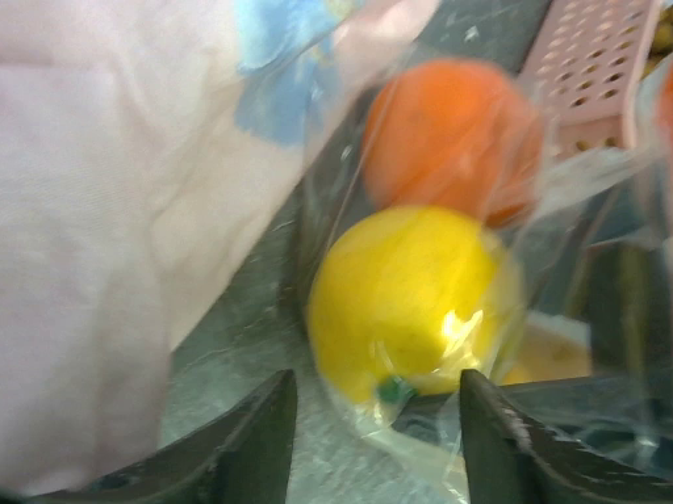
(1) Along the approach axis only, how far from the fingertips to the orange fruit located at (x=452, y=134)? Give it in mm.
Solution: The gripper's remaining advance to be level with the orange fruit located at (x=452, y=134) is 88 millimeters.
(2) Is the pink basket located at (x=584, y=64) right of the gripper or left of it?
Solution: Horizontally, the pink basket located at (x=584, y=64) is offset from the gripper to the right.
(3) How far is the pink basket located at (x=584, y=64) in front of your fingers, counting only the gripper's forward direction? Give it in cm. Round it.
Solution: Along the gripper's pointing direction, the pink basket located at (x=584, y=64) lies ahead of the fingertips by 22 centimeters.
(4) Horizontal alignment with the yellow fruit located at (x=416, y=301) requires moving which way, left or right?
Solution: With the gripper as reference, the yellow fruit located at (x=416, y=301) sits to the right.
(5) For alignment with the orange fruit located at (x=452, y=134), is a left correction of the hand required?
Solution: No
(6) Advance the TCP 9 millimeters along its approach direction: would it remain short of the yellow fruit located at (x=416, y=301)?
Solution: Yes
